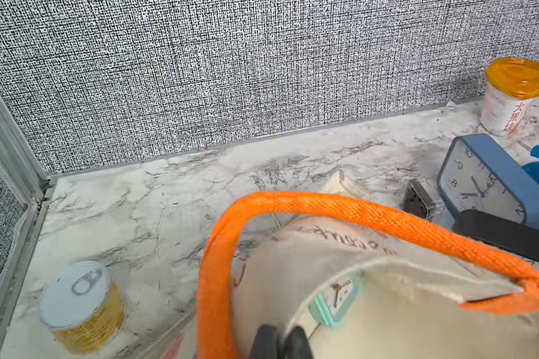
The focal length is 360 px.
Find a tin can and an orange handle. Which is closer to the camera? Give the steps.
Tin can: at (80, 301), depth ~ 38.0 cm
Orange handle: at (388, 220), depth ~ 17.3 cm
Comparison: 17.3 < 38.0
Closer to the camera: orange handle
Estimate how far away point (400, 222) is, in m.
0.173
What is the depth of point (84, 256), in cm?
49.0
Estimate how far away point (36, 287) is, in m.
0.459
